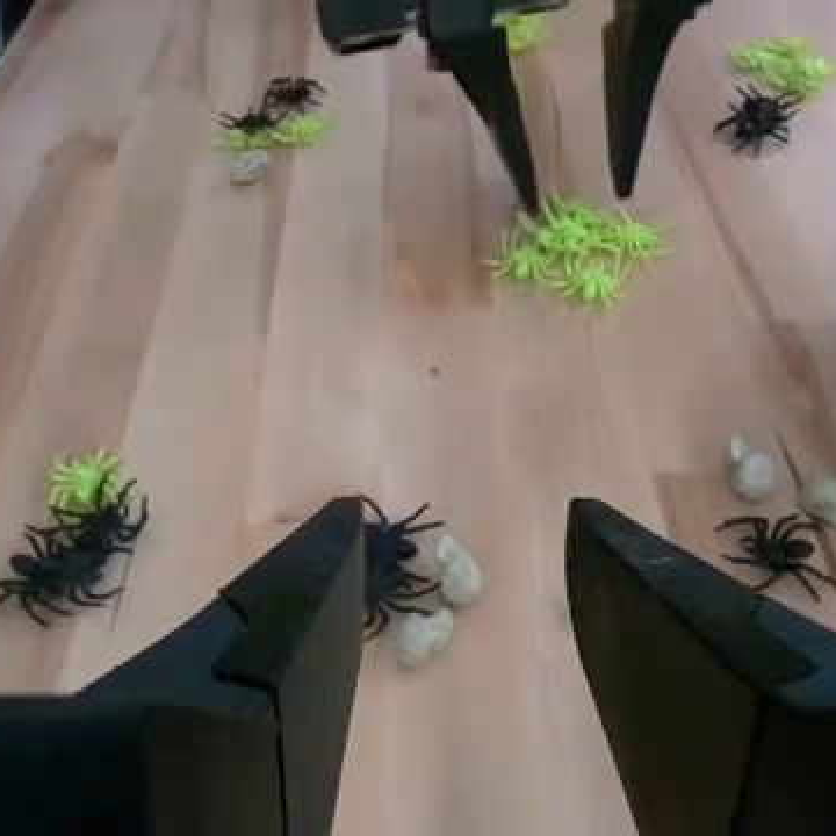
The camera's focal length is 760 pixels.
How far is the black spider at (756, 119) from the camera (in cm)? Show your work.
Real span ≈ 2.7 cm
Edge pixels: (733, 111), (788, 131)
Span in the image = sqrt((788 - 733)^2 + (131 - 111)^2) = 59 px
Distance = focal length * real span / span in the image = 760 * 2.7 / 59 = 34.8 cm
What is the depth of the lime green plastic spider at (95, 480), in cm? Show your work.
Real span ≈ 2.3 cm
Edge pixels: (52, 480), (119, 480)
Span in the image = 119 - 52 = 67 px
Distance = focal length * real span / span in the image = 760 * 2.3 / 67 = 26.1 cm
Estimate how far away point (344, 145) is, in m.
0.36
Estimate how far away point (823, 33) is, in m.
0.41
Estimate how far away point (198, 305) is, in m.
0.30
